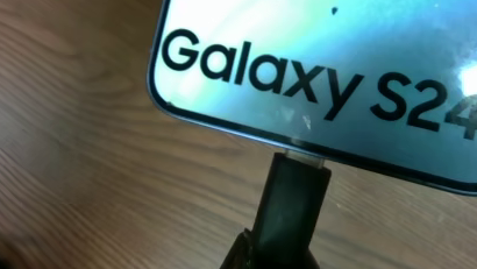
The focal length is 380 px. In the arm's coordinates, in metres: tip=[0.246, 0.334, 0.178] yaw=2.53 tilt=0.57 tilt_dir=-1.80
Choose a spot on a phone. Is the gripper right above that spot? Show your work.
Phone: at (358, 29)
Spot straight below the gripper: (339, 186)
Error right in the image ≈ 0.021 m
Error up in the image ≈ 0.047 m
Image right, in the arm's axes = (cos(yaw), sin(yaw)) = (cos(2.53), sin(2.53)) = (-0.819, 0.574)
Image up, in the arm's axes = (-sin(yaw), cos(yaw)) = (-0.574, -0.819)
Move = error right × image right + error up × image up = 0.021 × (-0.819, 0.574) + 0.047 × (-0.574, -0.819) = (-0.044, -0.026) m
Target = tip + move = (0.246, 0.334) + (-0.044, -0.026) = (0.202, 0.308) m
Distance to move = √((-0.044)² + (-0.026)²) = 0.051 m
Lined up (within 0.02 m)? 0.051 ≥ 0.02, so no
